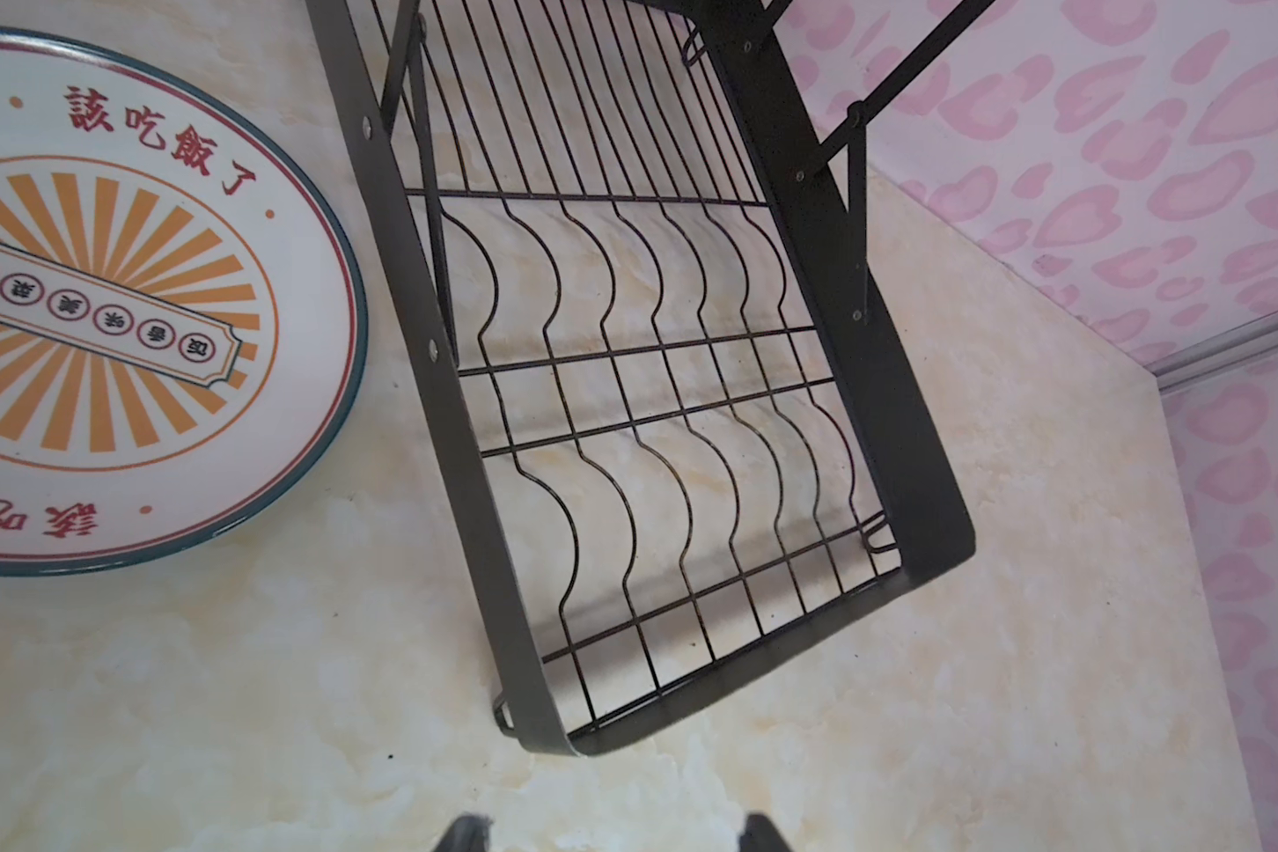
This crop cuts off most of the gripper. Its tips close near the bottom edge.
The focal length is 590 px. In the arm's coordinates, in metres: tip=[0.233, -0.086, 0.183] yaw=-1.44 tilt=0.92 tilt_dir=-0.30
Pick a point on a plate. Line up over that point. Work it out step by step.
Plate: pixel (76, 338)
Where the gripper would land: (406, 780)
Offset right in the image ≈ -0.139 m
Offset up in the image ≈ 0.150 m
Image right, in the arm's axes = (cos(yaw), sin(yaw)) = (cos(-1.44), sin(-1.44)) = (0.130, -0.991)
Image up, in the arm's axes = (-sin(yaw), cos(yaw)) = (0.991, 0.130)
Move = offset right × image right + offset up × image up = -0.139 × (0.130, -0.991) + 0.150 × (0.991, 0.130) = (0.131, 0.157) m
New position = tip + move = (0.233, -0.086) + (0.131, 0.157) = (0.364, 0.071) m
Length of the move = √(0.131² + 0.157²) = 0.204 m
Lined up already (within 0.02 m)? 0.204 ≥ 0.02, so no
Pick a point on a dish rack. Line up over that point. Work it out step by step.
Dish rack: pixel (697, 473)
Where the gripper would land: (406, 780)
Offset right in the image ≈ 0.145 m
Offset up in the image ≈ 0.149 m
Image right, in the arm's axes = (cos(yaw), sin(yaw)) = (cos(-1.44), sin(-1.44)) = (0.130, -0.991)
Image up, in the arm's axes = (-sin(yaw), cos(yaw)) = (0.991, 0.130)
Move = offset right × image right + offset up × image up = 0.145 × (0.130, -0.991) + 0.149 × (0.991, 0.130) = (0.167, -0.124) m
New position = tip + move = (0.233, -0.086) + (0.167, -0.124) = (0.400, -0.210) m
Length of the move = √(0.167² + (-0.124)²) = 0.208 m
Lined up already (within 0.02 m)? 0.208 ≥ 0.02, so no
